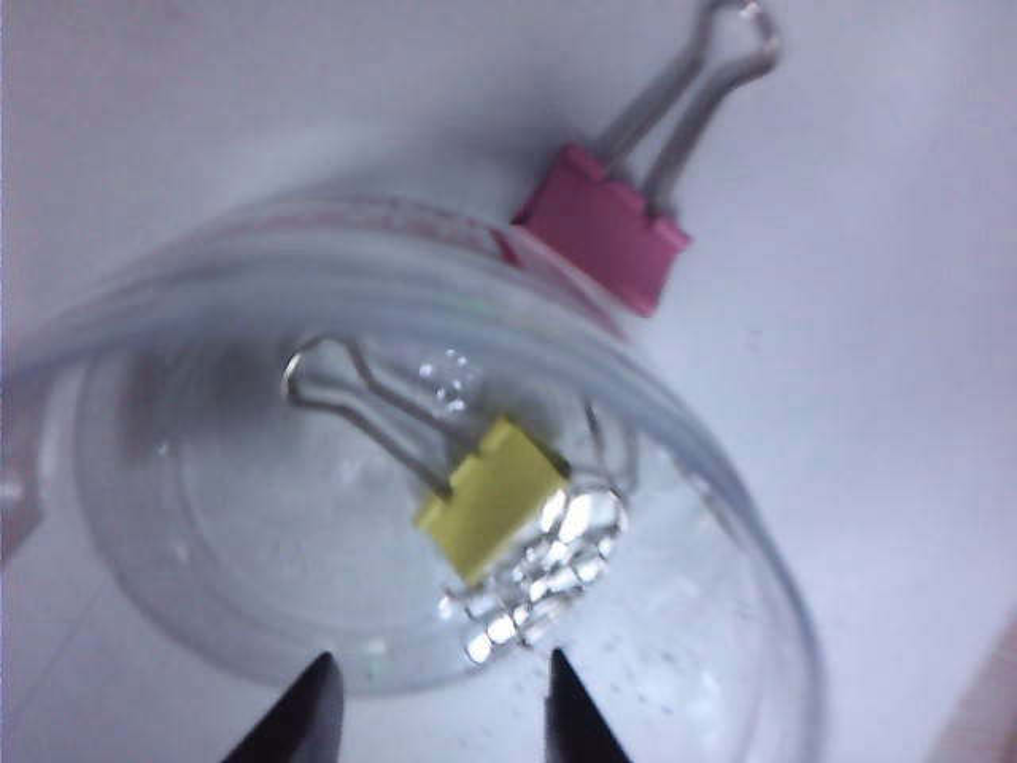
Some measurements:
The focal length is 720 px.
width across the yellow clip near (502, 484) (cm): 1.5
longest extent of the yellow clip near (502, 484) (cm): 2.6
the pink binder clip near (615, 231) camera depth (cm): 11.5
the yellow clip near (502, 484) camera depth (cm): 12.6
